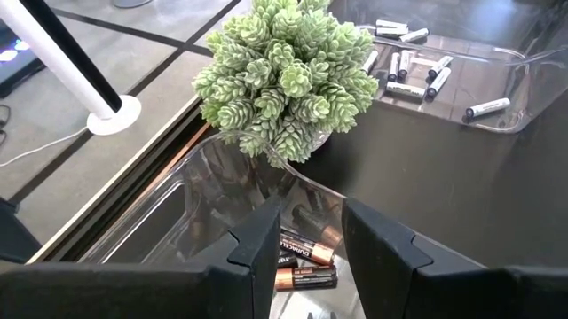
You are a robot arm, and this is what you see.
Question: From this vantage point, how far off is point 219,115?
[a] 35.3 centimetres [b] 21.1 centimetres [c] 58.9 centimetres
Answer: b

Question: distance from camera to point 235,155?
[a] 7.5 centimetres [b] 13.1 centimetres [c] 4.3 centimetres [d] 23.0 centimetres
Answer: d

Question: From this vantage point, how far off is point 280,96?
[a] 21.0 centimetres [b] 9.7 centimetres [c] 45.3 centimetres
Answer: a

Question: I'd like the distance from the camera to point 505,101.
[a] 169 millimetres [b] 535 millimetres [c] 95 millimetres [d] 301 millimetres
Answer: d

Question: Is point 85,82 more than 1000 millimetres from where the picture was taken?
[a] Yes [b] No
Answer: a

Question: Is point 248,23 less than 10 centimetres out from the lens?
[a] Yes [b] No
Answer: b

